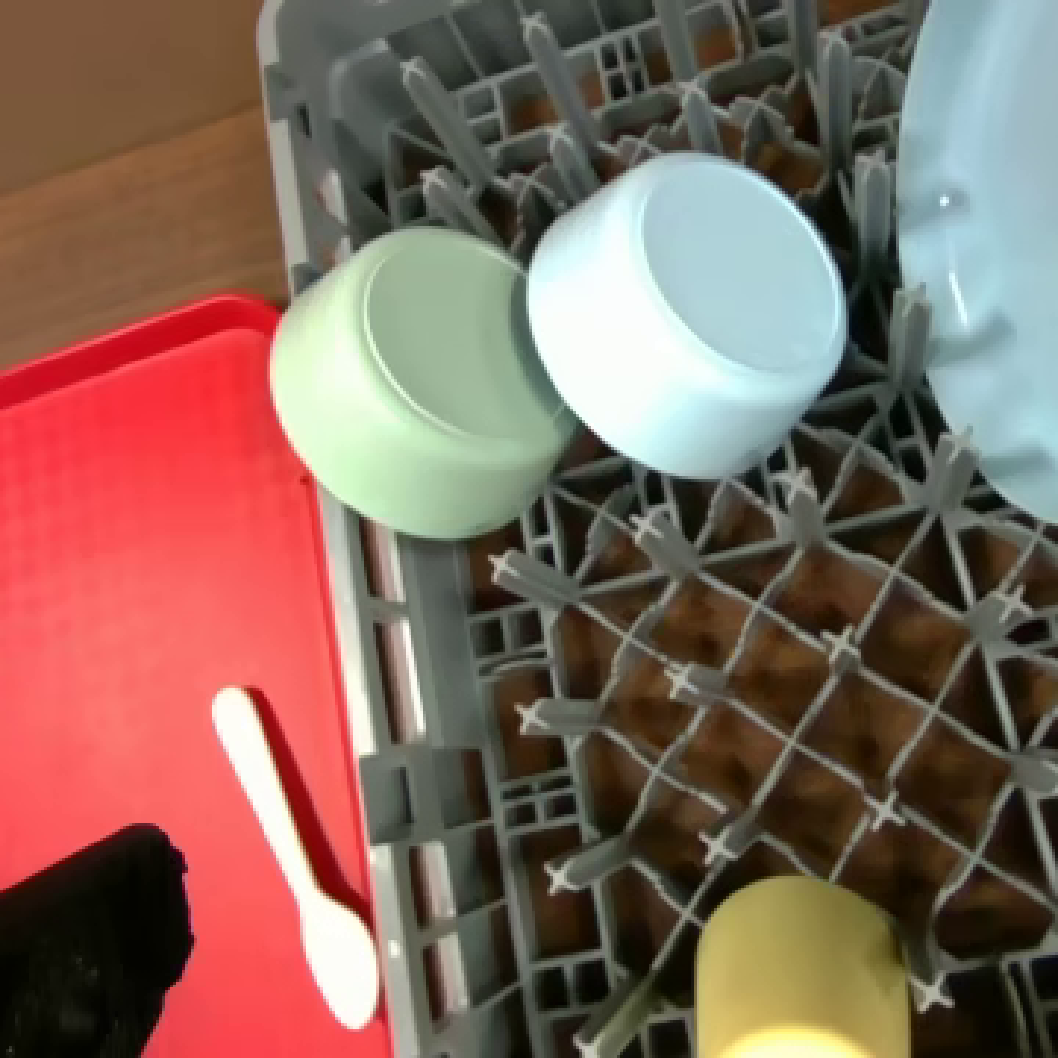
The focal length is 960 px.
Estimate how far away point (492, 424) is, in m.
0.333
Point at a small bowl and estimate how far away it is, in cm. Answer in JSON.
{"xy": [689, 318], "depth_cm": 30.5}
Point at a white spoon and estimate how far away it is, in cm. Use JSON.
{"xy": [336, 938], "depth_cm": 39.9}
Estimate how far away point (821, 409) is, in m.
0.392
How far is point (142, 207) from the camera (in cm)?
52.2
